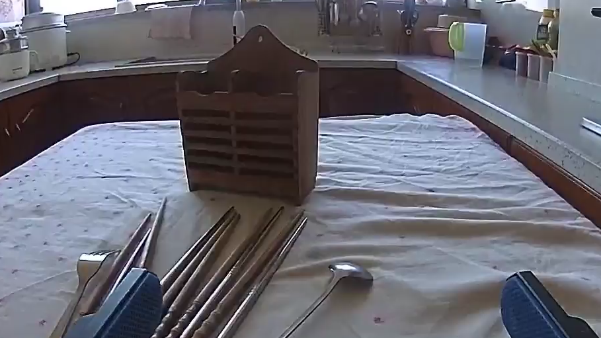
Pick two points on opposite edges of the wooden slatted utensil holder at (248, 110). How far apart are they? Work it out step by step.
Physical span ≈ 18.9 cm
Opposite edges: (247, 32), (247, 193)
Span in pixels = 193 - 32 = 161 px
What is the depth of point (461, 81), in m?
0.970
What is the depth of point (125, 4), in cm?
195.7
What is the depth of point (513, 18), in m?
1.576
